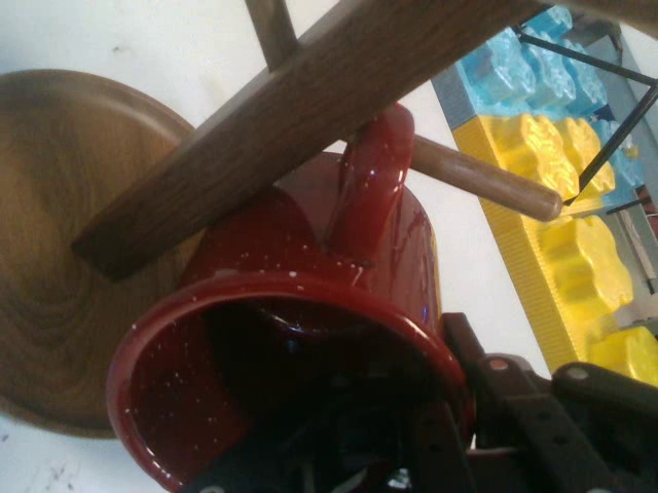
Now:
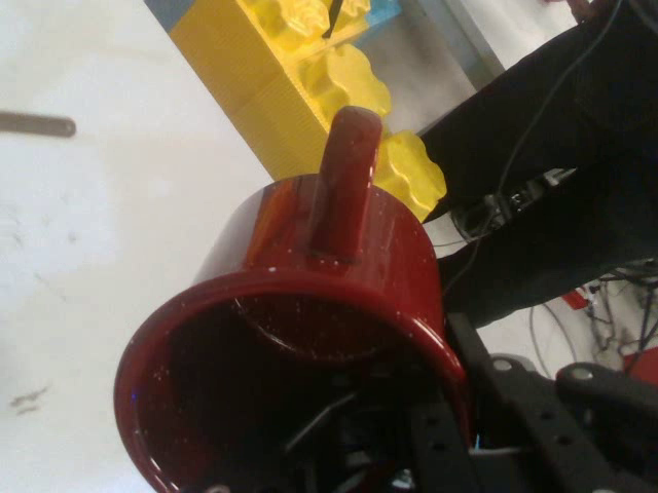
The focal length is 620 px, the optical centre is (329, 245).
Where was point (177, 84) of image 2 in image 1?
[462, 201]
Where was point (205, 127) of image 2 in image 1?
[481, 257]
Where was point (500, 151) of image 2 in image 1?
out of view
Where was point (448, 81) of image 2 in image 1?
hidden
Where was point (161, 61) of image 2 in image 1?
hidden
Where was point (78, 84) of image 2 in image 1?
hidden
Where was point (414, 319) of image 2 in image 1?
moved
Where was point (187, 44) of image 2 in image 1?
hidden
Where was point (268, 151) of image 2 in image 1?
hidden
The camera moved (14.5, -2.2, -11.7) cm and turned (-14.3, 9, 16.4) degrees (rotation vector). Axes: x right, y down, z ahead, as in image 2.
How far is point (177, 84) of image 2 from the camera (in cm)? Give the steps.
Match in image 1: (462, 201)
Lens distortion: small
Without the rotation = (462, 201) rotated by (14.3, -9, -16.4) degrees = (327, 20)
Disparity in x = 327 - 177 = 150 px
Pixels from centre = 327 - 329 = -2 px
Depth = (focal length × move right - pixels from centre × move ahead) / disparity = (620 × 14.5 - (-2) × (-11.7)) / 150 = (8990 - 23.4) / 150 = 8966.6 / 150 = 59.8 cm
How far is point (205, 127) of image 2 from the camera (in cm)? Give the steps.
Match in image 1: (481, 257)
Lens distortion: small
Without the rotation = (481, 257) rotated by (14.3, -9, -16.4) degrees = (360, 73)
Disparity in x = 360 - 205 = 155 px
Pixels from centre = 360 - 329 = 31 px
Depth = (focal length × move right - pixels from centre × move ahead) / disparity = (620 × 14.5 - 31 × (-11.7)) / 155 = (8990 - (-362.7)) / 155 = 9352.7 / 155 = 60.3 cm
